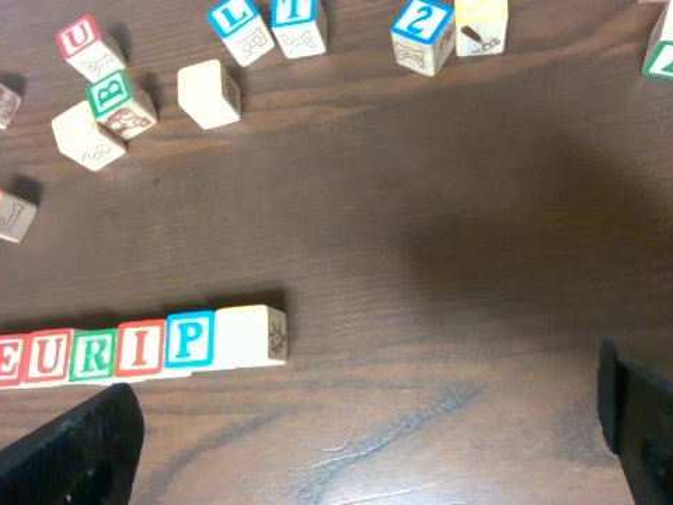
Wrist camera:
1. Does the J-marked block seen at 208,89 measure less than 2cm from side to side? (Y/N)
N
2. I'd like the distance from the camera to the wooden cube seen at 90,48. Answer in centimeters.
About 32.3cm.
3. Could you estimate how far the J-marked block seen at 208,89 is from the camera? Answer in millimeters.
The J-marked block seen at 208,89 sits about 289mm away.
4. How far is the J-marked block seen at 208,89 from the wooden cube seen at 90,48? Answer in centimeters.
I get 11.1cm.
